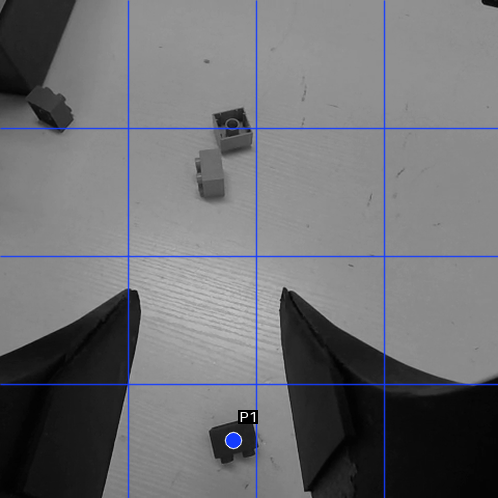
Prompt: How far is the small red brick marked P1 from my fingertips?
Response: The small red brick marked P1 is located 175mm from the end effector's fingertips.

